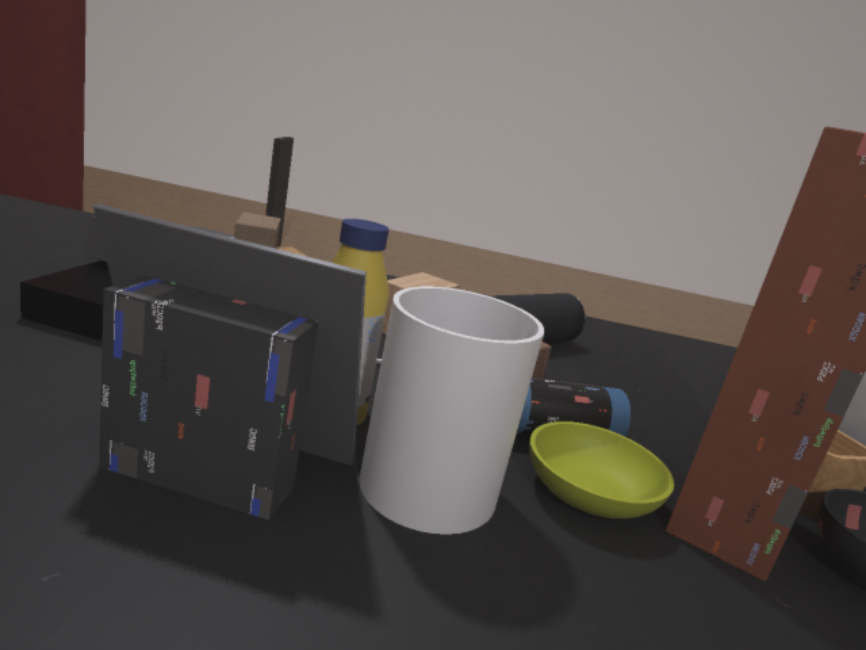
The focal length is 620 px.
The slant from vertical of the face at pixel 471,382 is 0°.
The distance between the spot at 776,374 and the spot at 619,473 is 5.1 inches.
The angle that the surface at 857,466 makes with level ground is 88°.
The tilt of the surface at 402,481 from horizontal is 90°.
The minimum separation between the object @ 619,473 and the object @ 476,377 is 0.9 inches.
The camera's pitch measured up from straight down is 71°.
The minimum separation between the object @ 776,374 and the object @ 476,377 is 4.2 inches.
